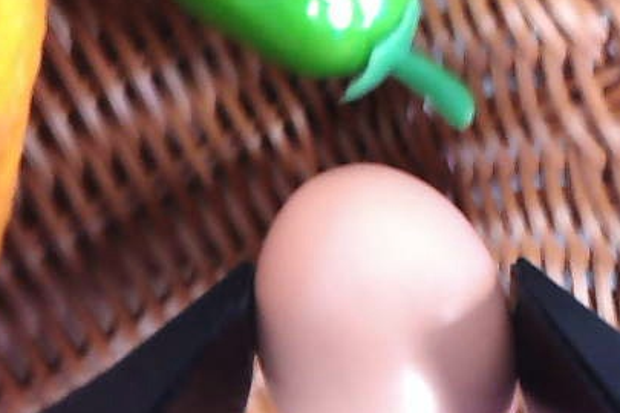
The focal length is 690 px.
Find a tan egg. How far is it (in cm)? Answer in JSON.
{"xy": [386, 358], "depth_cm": 9.5}
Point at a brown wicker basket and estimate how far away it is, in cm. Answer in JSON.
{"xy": [597, 167], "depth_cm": 12.2}
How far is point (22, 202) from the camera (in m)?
0.121
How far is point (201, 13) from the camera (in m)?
0.113
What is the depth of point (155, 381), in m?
0.084
